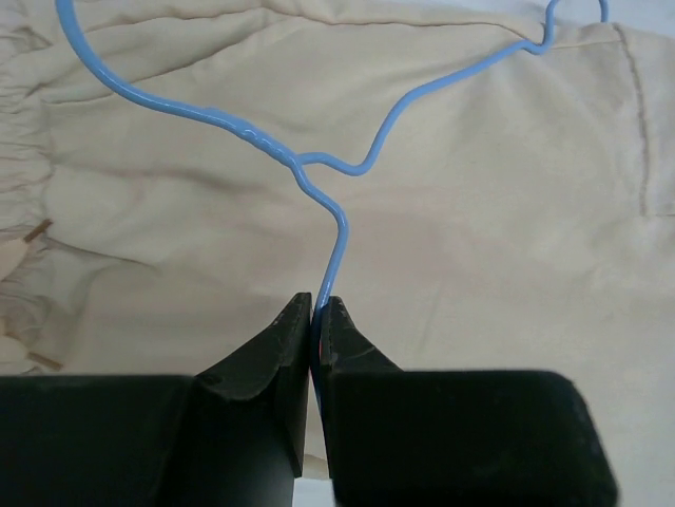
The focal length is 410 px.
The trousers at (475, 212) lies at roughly 25.7 cm from the camera.
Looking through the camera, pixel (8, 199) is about 20.6 cm away.
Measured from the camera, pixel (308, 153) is 24.3 cm away.
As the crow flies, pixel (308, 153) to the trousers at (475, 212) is 10.9 cm.
